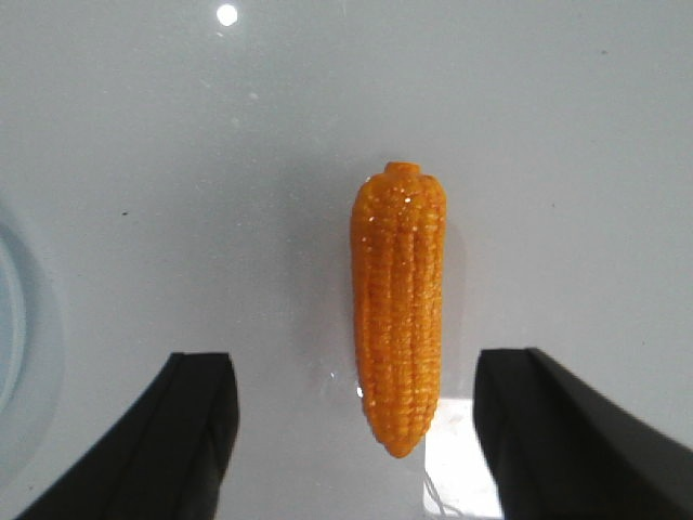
Prompt: How long is the corn in reality?
Response: ~13.8 cm.

Prompt: check: width of the corn < 2.2 cm?
Response: No.

